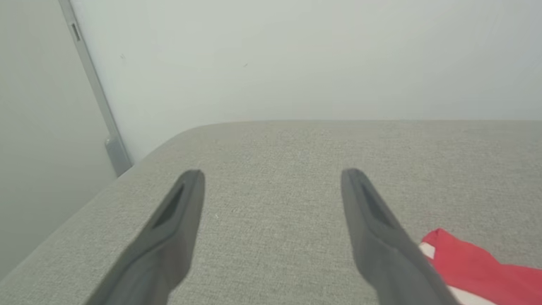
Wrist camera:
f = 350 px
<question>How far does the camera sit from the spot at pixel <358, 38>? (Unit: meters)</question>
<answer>0.634 meters</answer>
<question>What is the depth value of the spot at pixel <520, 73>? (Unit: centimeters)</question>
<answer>56.6 centimeters</answer>
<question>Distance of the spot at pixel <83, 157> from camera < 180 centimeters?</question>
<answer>yes</answer>
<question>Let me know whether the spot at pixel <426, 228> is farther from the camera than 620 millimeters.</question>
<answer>no</answer>
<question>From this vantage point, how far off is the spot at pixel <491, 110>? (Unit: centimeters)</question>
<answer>61.1 centimeters</answer>
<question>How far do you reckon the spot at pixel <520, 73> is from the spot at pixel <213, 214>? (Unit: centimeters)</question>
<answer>56.9 centimeters</answer>
